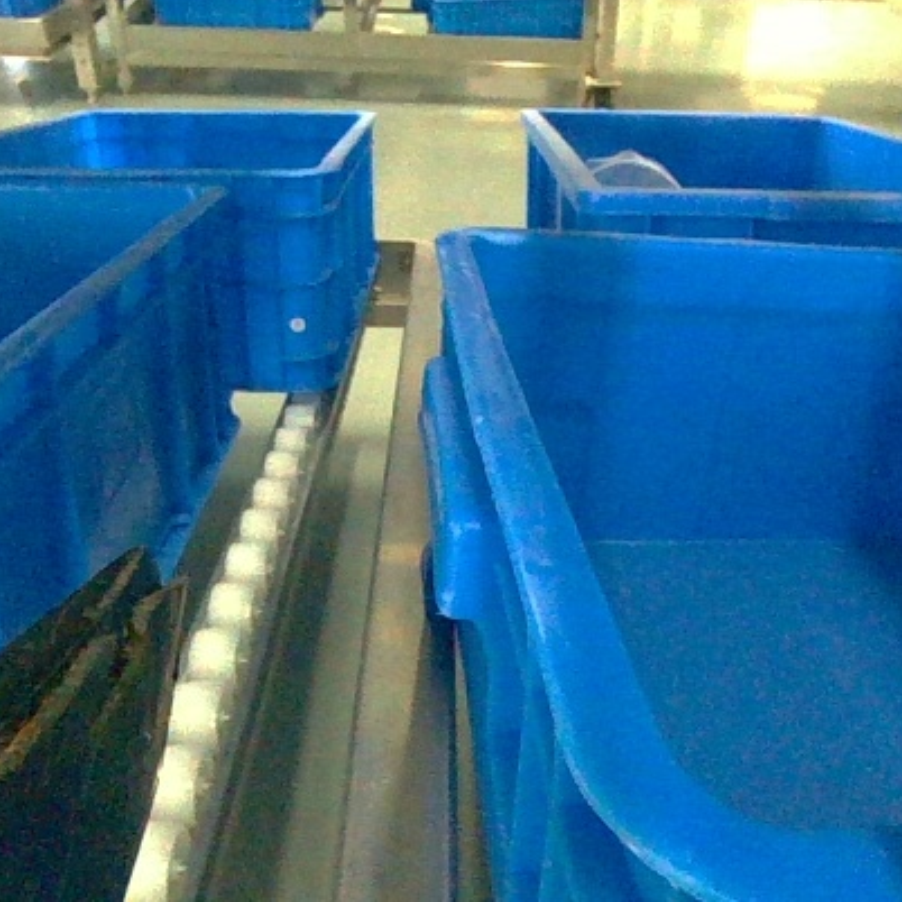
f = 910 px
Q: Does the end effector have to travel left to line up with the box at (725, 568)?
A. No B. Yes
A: A
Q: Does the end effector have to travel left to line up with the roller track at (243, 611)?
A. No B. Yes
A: B
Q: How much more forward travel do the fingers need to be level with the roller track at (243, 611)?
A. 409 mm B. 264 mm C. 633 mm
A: B
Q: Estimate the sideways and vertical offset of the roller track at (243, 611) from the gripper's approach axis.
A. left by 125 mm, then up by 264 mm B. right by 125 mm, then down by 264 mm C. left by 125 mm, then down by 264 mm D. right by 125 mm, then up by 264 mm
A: C
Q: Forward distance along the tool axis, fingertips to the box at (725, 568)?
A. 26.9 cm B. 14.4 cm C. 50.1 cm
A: A
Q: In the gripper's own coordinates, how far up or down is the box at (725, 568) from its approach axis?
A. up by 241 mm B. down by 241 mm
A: B
